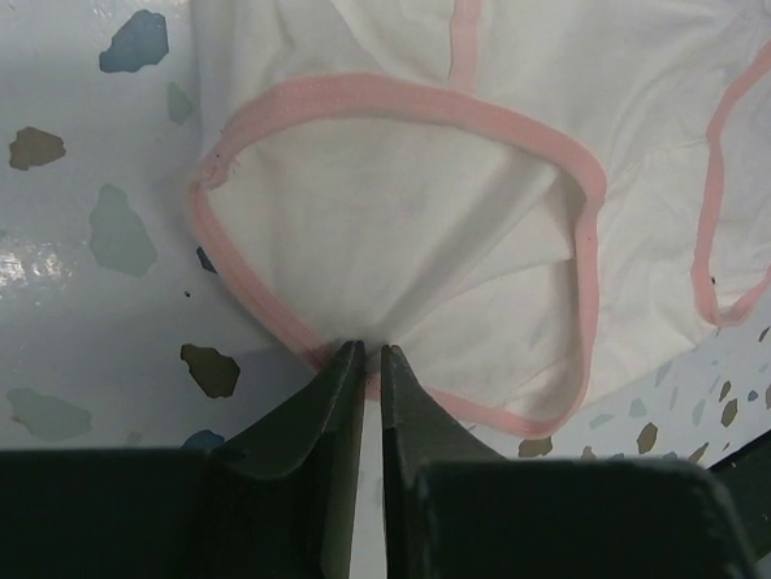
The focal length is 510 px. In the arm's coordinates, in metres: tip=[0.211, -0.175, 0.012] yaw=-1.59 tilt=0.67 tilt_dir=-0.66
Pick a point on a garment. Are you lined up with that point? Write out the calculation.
Garment: pixel (516, 168)
Where the gripper would land if lowered vertically: (368, 350)
Offset right in the image ≈ 0.048 m
Offset up in the image ≈ 0.051 m
Image right, in the arm's axes = (cos(yaw), sin(yaw)) = (cos(-1.59), sin(-1.59)) = (-0.019, -1.000)
Image up, in the arm's axes = (-sin(yaw), cos(yaw)) = (1.000, -0.019)
Move = offset right * image right + offset up * image up = 0.048 * (-0.019, -1.000) + 0.051 * (1.000, -0.019) = (0.050, -0.049) m
Goal = tip + move = (0.211, -0.175) + (0.050, -0.049) = (0.261, -0.224) m
Distance to move = sqrt(0.050^2 + (-0.049)^2) = 0.070 m
Lined up (within 0.02 m)? 0.070 >= 0.02, so no
